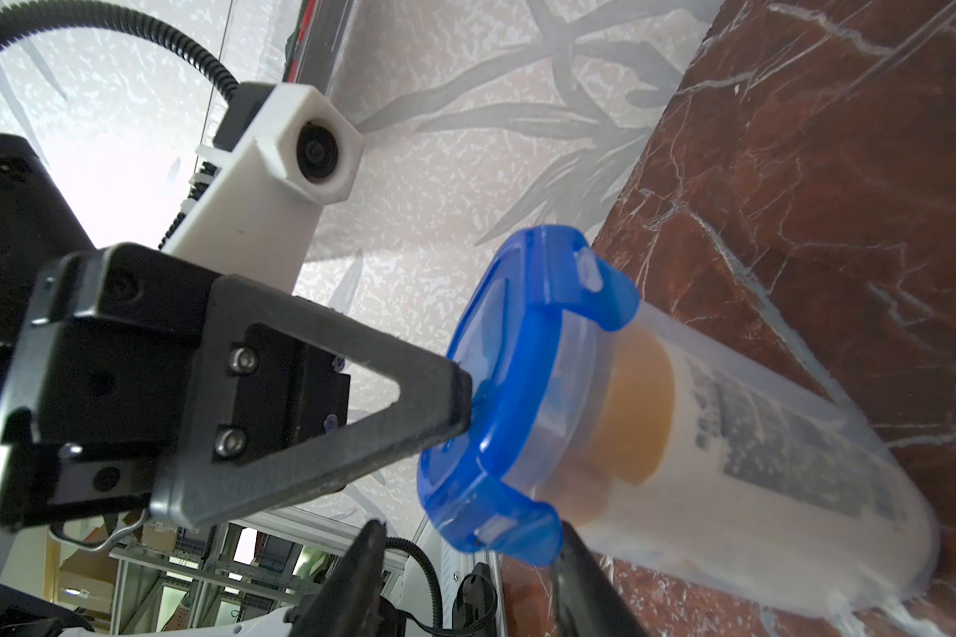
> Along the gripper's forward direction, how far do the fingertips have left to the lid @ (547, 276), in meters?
0.02 m
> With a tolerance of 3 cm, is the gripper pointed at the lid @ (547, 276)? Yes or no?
no
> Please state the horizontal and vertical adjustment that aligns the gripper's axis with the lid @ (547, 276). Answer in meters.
right 0.02 m; up 0.06 m
